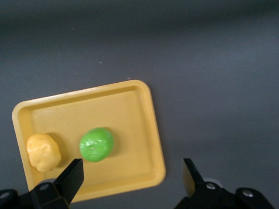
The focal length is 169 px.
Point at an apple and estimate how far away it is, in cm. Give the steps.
Location: (96, 144)
Edges: (80, 152), (112, 136)
Size in the image = sqrt((112 - 80)**2 + (152 - 136)**2) = 36 px
Physical size ~ 7.8 cm
Distance = focal length * physical size / size in the image = 169 * 7.8 / 36 = 36.6 cm
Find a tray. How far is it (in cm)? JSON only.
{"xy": [144, 130], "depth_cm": 43.3}
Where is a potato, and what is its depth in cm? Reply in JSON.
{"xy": [42, 152], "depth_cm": 37.7}
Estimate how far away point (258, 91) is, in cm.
43.9
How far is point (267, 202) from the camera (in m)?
0.089
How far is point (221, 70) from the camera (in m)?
0.433
